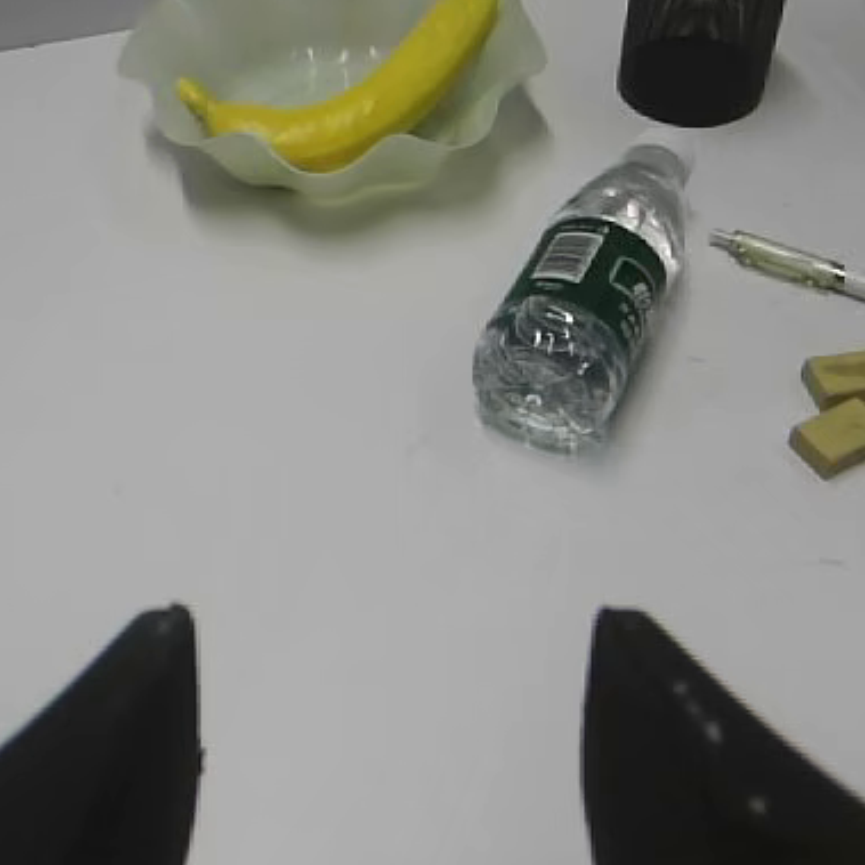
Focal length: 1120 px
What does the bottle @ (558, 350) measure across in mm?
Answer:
55
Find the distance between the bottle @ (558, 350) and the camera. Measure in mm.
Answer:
419
